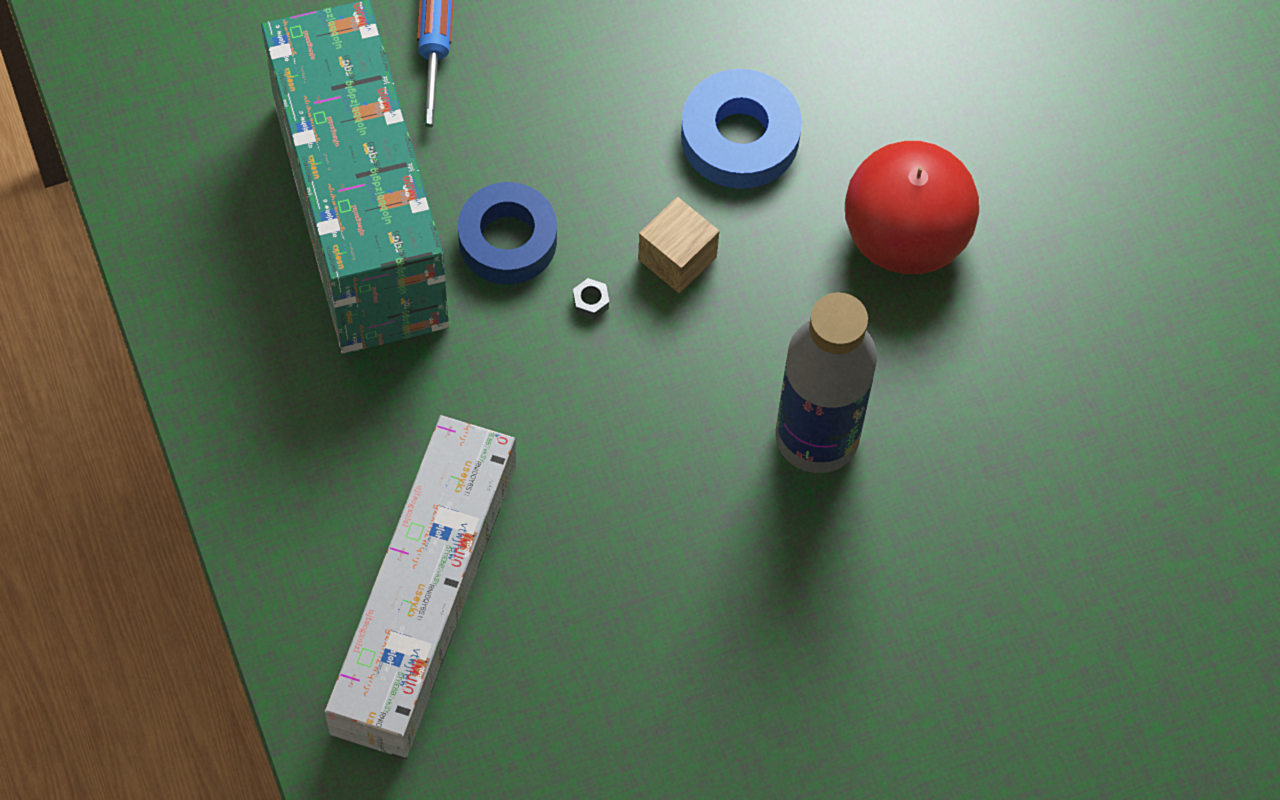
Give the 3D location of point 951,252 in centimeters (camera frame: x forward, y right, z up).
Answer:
(171.8, 17.8, 8.5)

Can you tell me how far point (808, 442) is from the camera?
1669 millimetres

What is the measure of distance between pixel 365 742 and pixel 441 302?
0.257 meters

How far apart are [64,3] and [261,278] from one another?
0.745 ft

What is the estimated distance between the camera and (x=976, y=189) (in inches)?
67.96

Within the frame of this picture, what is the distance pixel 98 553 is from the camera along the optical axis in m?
2.353

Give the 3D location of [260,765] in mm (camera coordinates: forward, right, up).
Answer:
(2283, -289, -278)

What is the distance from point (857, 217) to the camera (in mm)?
1717

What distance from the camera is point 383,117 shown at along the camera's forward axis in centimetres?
168.7

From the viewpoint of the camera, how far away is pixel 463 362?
68.02 inches

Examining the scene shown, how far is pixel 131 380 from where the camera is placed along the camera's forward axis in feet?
7.928

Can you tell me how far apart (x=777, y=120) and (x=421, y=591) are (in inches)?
14.53

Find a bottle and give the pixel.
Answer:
[826,386]

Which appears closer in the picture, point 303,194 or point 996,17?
point 303,194

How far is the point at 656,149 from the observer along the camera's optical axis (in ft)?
5.873

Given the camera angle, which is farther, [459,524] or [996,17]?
[996,17]

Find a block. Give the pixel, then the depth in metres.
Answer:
(678, 245), 1.726 metres

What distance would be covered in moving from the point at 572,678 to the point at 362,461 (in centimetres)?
17.6

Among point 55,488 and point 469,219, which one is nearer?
point 469,219
